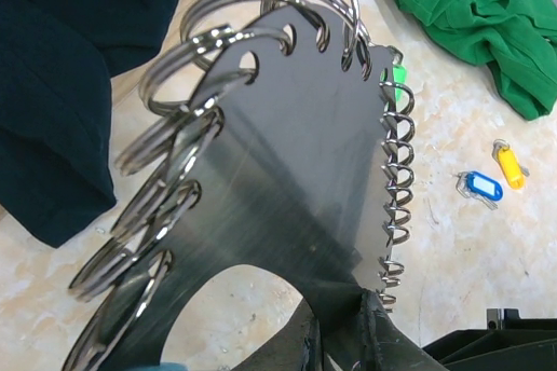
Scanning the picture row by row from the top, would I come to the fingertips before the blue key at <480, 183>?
no
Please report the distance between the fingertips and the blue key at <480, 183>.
around 33.0 cm
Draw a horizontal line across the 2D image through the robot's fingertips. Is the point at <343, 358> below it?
yes
